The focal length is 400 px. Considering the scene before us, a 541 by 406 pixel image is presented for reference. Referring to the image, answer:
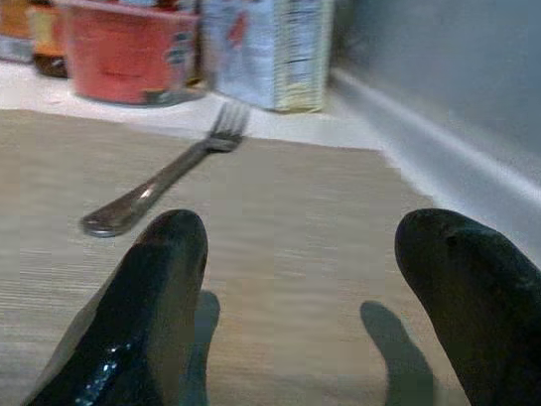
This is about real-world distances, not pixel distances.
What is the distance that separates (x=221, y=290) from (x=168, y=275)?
0.08 meters

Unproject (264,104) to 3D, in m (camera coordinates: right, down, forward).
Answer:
(-0.007, -0.106, 0.428)

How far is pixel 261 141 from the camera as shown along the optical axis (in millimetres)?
322

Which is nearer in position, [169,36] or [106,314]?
[106,314]

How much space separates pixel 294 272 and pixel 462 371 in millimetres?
92

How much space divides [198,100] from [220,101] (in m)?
0.03

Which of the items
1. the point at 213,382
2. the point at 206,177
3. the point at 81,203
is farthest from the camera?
the point at 206,177

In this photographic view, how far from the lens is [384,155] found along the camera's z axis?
1.087 ft

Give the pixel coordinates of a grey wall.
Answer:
(472, 51)

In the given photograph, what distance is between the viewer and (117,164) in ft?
0.78

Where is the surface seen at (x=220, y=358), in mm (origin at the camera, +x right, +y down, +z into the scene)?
(-15, 48, 122)

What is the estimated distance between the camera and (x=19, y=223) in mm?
168

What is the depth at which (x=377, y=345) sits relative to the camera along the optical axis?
0.446 feet

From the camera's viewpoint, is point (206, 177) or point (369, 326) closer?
point (369, 326)

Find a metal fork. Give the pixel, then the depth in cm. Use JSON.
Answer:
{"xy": [170, 175], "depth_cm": 23.4}

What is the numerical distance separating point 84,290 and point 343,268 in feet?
0.34

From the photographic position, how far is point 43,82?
40.6 centimetres

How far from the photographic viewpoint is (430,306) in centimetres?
9.2

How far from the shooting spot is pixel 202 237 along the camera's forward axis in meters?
0.10
